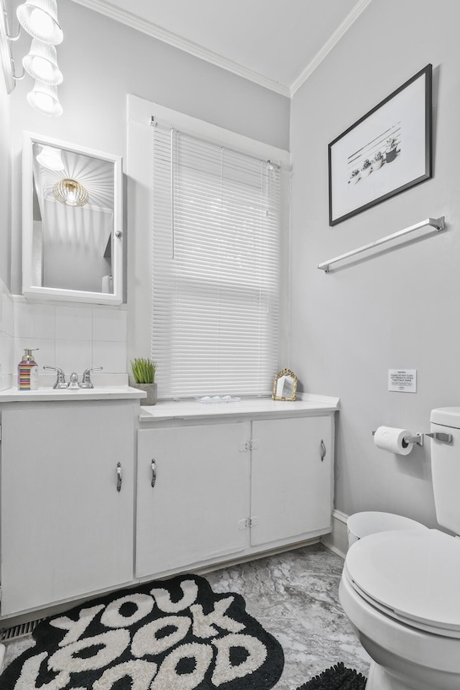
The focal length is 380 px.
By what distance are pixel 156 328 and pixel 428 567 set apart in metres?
1.67

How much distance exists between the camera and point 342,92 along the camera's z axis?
2.13 metres

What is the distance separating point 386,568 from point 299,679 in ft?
1.82

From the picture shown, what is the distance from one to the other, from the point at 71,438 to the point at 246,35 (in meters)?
2.35

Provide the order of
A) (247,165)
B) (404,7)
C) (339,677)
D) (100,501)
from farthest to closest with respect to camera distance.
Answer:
1. (247,165)
2. (404,7)
3. (100,501)
4. (339,677)

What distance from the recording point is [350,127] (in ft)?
6.63

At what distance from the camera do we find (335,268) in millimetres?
2112

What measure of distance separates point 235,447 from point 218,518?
0.33 m

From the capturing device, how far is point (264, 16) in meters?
2.13

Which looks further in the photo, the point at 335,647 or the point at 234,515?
the point at 234,515

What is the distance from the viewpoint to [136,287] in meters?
2.12

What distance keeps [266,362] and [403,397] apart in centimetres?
98

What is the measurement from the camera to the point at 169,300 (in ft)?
7.20

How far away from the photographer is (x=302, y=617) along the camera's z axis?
4.62ft

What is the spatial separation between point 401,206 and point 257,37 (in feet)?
4.57

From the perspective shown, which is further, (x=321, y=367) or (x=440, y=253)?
(x=321, y=367)

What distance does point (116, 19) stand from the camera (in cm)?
216

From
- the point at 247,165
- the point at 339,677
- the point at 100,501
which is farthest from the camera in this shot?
the point at 247,165

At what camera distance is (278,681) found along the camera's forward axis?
1117 mm

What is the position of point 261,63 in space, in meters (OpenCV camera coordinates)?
(0.20, -1.71, 2.44)

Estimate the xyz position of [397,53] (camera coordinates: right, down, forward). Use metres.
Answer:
(0.77, -1.32, 1.79)

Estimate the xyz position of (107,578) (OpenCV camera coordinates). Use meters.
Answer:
(-0.49, 0.94, 1.49)

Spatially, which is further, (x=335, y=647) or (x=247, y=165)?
(x=247, y=165)
